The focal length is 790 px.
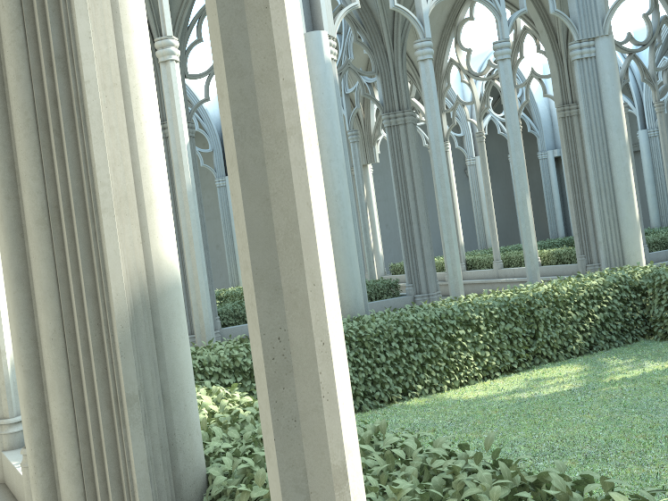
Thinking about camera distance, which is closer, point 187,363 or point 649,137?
point 187,363

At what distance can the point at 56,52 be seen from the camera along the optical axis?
276 centimetres

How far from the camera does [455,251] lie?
32.0ft

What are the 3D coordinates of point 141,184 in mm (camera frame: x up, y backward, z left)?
(255, -3018, 743)

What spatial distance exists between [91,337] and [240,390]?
4444mm

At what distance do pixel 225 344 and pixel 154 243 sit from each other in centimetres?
471

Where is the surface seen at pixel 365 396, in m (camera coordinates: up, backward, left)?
(-1.43, -7.85, -0.31)

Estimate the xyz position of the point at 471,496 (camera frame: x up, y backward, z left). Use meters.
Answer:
(-0.84, -2.74, -0.46)

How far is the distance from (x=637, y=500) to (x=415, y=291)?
1285cm

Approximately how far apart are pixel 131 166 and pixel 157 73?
10.3 m

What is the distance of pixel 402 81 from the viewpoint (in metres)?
15.1

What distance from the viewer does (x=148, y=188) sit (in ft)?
9.95

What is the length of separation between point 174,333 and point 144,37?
1.18m

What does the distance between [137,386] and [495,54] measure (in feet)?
28.5

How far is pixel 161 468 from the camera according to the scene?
2863mm

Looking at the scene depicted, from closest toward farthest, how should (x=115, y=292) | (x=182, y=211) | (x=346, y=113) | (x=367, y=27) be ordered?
1. (x=115, y=292)
2. (x=182, y=211)
3. (x=367, y=27)
4. (x=346, y=113)

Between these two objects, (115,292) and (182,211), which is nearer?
(115,292)

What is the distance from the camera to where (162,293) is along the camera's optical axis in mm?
3037

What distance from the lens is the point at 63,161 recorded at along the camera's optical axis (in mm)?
2794

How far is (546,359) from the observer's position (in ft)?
29.6

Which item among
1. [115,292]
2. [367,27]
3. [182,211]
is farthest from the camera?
[367,27]

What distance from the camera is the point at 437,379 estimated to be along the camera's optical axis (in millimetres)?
8210

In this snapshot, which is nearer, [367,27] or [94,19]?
[94,19]
